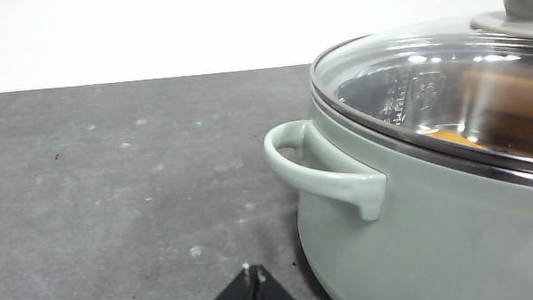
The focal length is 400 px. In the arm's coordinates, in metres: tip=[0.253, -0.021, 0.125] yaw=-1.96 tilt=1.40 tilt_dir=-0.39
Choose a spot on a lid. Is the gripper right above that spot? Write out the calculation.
Lid: pixel (480, 103)
Spot straight below the gripper: below the picture
Error right in the picture: about 0.188 m
Error up in the picture: about 0.227 m
Picture right, in the arm's axes = (cos(yaw), sin(yaw)) = (cos(-1.96), sin(-1.96)) = (-0.379, -0.925)
Picture up, in the arm's axes = (-sin(yaw), cos(yaw)) = (0.925, -0.379)
Move = error right * picture right + error up * picture up = 0.188 * (-0.379, -0.925) + 0.227 * (0.925, -0.379) = (0.139, -0.260) m
Target = tip + move = (0.253, -0.021) + (0.139, -0.260) = (0.392, -0.281) m
Distance to move = sqrt(0.139^2 + (-0.260)^2) = 0.295 m
Lined up (within 0.02 m)? 0.295 >= 0.02, so no
